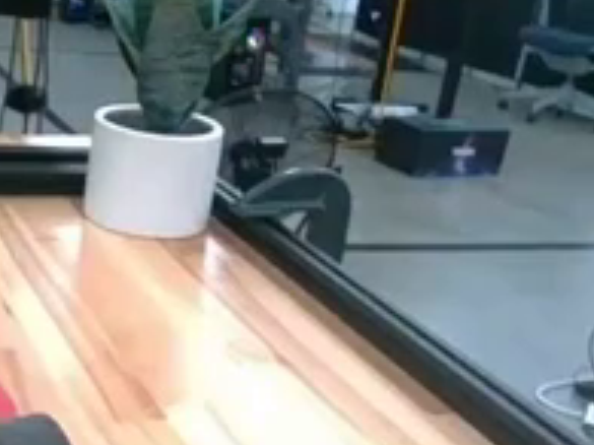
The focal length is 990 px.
[request] Work out how far the surface at (281, 321) is from the camera's viewpoint.
[reply] 61.0 cm.
[request] Quick one: depth of the surface at (62, 160)?
[reply] It's roughly 81.0 cm from the lens.
[request] Find the depth of the surface at (376, 409).
[reply] Close to 52.4 cm.
[request] Measure the straight-line distance from the surface at (519, 239) to the surface at (193, 428).
[reply] About 349.3 cm.
[request] Say the depth of the surface at (519, 239).
[reply] Somewhere near 386.1 cm.
[request] What is the depth value of the surface at (290, 318)?
[reply] 61.9 cm, roughly.
[request] If you measured straight from the surface at (376, 409) to the surface at (290, 318) with a ruler, what would you get?
[reply] Looks like 11.1 cm.
